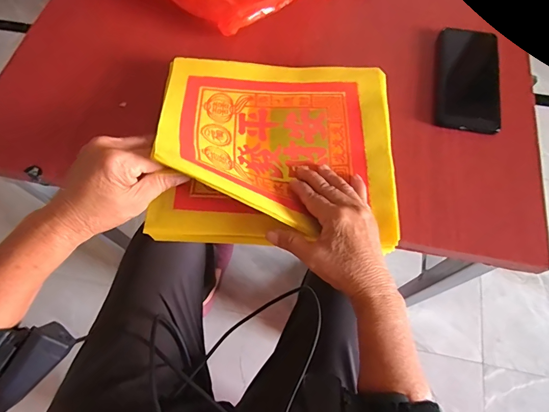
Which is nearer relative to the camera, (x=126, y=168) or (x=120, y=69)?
(x=126, y=168)

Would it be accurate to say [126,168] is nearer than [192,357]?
Yes

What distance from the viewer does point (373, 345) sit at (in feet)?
0.975

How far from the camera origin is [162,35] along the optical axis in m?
0.508

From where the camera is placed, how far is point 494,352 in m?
0.852

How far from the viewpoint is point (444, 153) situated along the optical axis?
432 mm

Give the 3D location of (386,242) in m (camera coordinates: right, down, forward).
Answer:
(0.115, 0.038, 0.373)

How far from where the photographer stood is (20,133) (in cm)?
45.3

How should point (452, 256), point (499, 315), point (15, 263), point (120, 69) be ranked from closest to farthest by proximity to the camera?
point (15, 263) → point (452, 256) → point (120, 69) → point (499, 315)

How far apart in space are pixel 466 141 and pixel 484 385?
2.210 ft

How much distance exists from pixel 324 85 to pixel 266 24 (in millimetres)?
139

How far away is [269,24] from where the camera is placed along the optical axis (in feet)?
1.649

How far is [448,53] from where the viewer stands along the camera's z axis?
1.573 feet

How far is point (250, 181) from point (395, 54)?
0.288m

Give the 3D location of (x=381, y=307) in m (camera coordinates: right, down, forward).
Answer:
(0.090, 0.085, 0.304)

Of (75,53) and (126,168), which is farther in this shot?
(75,53)

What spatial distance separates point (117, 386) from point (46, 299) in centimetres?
73.9

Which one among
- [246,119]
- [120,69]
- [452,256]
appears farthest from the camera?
[120,69]

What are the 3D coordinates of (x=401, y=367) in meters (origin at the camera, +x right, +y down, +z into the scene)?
(0.100, 0.127, 0.284)

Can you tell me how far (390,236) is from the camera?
0.373 meters

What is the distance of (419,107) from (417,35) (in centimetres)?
12.1

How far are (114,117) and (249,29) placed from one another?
0.717 feet

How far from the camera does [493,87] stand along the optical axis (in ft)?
1.483
